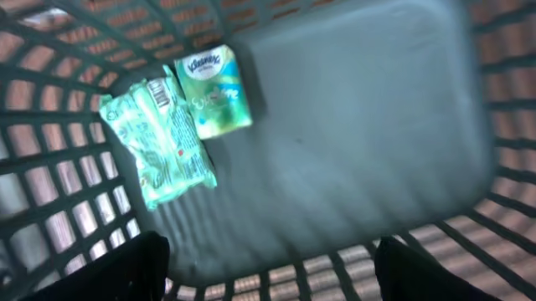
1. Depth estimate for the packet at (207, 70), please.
Approximately 0.238 m.
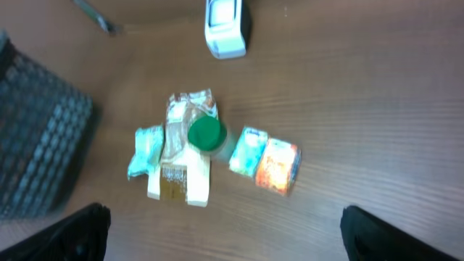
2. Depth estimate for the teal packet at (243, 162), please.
Approximately 0.401 m.
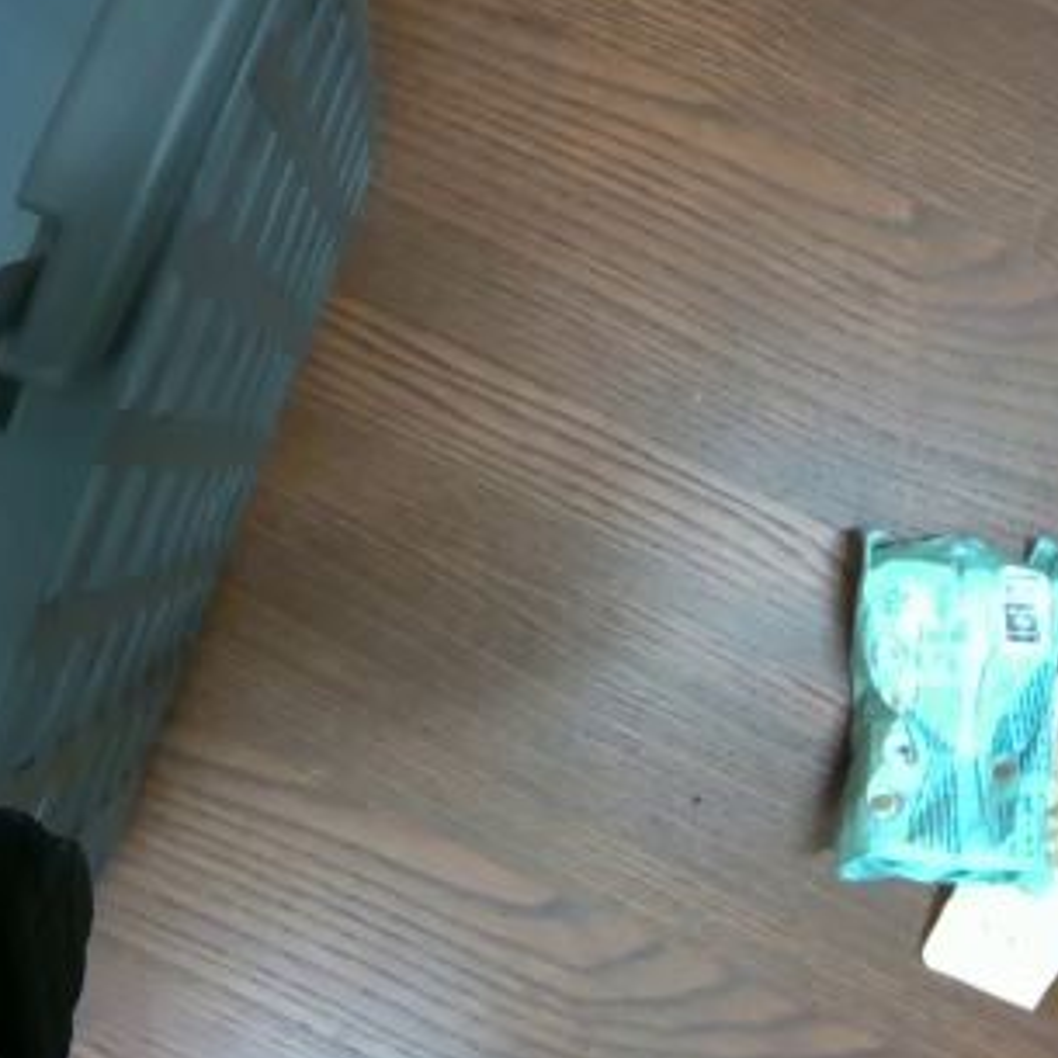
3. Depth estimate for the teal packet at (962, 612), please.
Approximately 0.389 m.
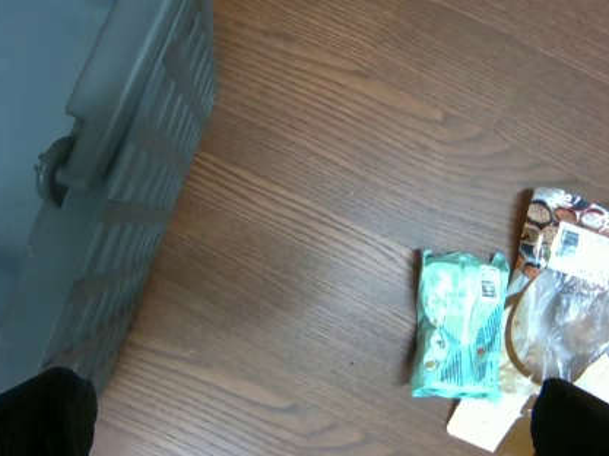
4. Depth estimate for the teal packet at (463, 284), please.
Approximately 0.389 m.
